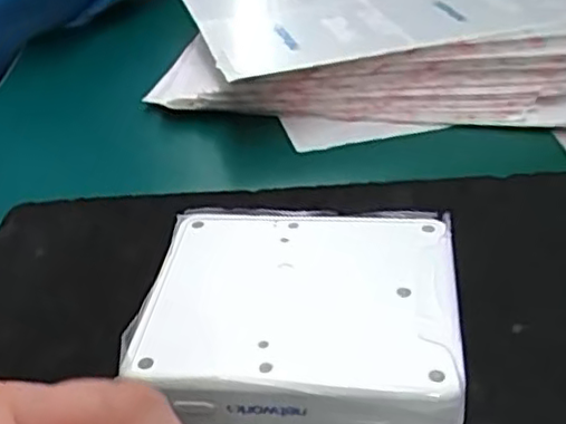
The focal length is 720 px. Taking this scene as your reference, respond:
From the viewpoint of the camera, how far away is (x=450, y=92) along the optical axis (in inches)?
14.56

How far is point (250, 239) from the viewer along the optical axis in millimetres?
247

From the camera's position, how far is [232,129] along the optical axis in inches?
14.94

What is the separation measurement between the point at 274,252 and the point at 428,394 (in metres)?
0.08

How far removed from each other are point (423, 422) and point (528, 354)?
0.163 feet

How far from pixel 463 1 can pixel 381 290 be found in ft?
0.81

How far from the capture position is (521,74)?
0.36 meters

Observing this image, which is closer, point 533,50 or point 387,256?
point 387,256

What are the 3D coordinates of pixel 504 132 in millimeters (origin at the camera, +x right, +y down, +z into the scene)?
(108, -38, 353)

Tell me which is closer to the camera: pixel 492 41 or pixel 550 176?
pixel 550 176

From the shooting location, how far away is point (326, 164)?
357 millimetres

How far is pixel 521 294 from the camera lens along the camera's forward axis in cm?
23.6

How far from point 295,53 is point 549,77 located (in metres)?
0.13

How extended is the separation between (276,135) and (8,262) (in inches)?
5.84

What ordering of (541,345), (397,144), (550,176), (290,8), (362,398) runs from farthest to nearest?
(290,8) > (397,144) > (550,176) > (541,345) > (362,398)

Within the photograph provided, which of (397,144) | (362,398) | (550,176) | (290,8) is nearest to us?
(362,398)

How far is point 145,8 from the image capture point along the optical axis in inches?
20.65

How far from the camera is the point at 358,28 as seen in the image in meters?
0.39

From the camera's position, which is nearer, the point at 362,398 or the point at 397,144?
the point at 362,398

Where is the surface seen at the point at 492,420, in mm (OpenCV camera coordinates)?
(58, 57, 194)

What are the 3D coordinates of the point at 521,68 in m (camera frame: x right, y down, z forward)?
(0.119, -0.071, 0.363)

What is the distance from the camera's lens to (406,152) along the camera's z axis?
0.36 meters

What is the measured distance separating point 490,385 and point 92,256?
0.15 m
